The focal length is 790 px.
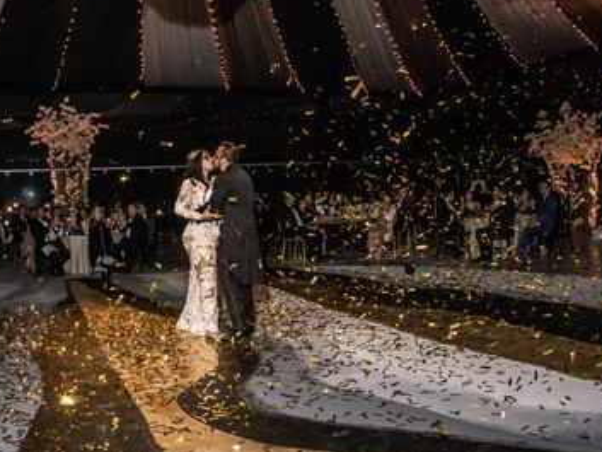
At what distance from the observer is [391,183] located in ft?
61.9

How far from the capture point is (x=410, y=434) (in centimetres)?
387

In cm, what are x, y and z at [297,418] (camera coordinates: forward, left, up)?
(409, 3, -96)

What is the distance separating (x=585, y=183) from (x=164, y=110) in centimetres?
873

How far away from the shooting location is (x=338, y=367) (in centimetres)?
520

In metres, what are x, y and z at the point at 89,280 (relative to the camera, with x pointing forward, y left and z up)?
(10.48, 2.84, -0.73)

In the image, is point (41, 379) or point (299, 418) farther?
point (41, 379)

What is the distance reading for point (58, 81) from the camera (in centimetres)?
1432

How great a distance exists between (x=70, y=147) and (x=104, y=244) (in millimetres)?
3001

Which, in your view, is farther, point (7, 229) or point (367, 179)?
point (367, 179)

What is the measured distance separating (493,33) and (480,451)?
28.2ft

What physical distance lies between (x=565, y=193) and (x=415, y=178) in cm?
346

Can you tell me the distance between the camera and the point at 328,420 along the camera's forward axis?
13.4 feet

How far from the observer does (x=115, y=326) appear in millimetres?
6795

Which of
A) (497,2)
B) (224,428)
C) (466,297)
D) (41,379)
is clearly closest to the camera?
(224,428)

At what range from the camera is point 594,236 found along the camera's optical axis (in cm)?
1483

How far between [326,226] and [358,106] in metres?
3.69

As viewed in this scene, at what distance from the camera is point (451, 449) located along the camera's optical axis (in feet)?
12.0

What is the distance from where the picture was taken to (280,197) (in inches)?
705

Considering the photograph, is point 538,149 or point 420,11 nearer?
point 420,11

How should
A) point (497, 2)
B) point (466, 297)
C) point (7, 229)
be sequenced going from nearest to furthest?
point (466, 297) → point (497, 2) → point (7, 229)

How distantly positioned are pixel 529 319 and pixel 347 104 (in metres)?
10.9

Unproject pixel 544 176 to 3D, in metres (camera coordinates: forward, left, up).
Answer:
(16.48, -4.86, 1.02)
